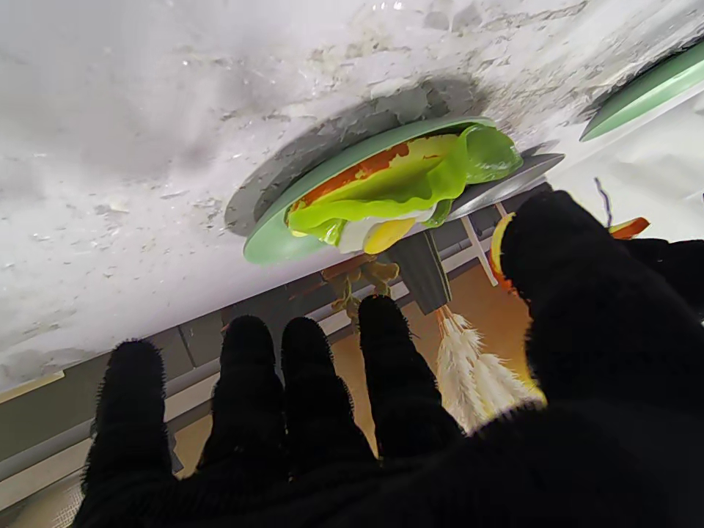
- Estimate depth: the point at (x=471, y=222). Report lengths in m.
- approximately 0.956 m
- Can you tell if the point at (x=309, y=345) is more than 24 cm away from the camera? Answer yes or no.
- no
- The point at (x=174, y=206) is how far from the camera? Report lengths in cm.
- approximately 18.6 cm
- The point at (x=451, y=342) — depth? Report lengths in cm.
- approximately 79.3 cm
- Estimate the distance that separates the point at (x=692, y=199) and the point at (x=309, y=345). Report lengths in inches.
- approximately 82.0 in
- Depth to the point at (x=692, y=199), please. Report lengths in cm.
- approximately 168.8 cm
